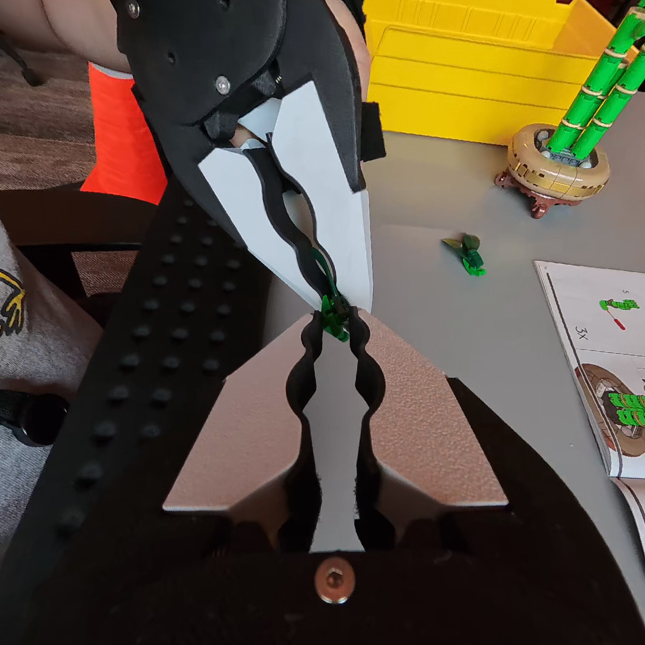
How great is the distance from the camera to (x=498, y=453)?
70 millimetres

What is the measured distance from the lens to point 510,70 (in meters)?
0.36

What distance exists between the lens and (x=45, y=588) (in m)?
0.15

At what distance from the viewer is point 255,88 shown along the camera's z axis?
0.14 meters

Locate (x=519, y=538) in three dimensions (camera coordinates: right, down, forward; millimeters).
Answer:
(34, 38, 55)

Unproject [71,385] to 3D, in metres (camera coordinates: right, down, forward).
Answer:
(-0.171, 0.045, 0.243)

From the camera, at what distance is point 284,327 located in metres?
0.26

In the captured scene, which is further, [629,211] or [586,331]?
[629,211]

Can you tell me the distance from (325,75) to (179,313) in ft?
0.55

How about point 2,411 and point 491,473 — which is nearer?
point 491,473

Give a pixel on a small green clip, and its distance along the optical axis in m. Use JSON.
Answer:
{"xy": [334, 318], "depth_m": 0.153}

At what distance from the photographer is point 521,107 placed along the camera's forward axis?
39.5 centimetres

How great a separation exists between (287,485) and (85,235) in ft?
1.51

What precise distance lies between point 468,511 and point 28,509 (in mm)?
208

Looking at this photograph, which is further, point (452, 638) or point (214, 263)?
point (214, 263)

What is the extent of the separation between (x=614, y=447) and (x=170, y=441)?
273 millimetres

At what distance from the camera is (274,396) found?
89mm

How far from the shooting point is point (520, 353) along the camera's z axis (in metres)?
0.26
